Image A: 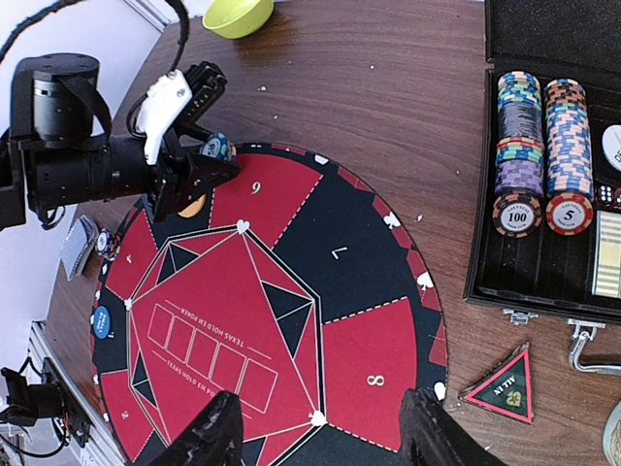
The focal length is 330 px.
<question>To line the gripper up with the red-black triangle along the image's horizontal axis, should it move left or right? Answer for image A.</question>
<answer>right</answer>
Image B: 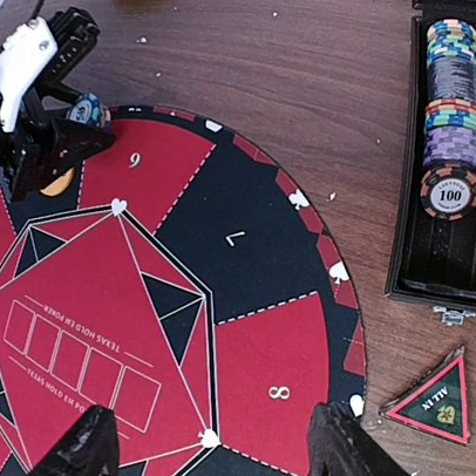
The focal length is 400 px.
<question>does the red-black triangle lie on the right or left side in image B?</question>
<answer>right</answer>
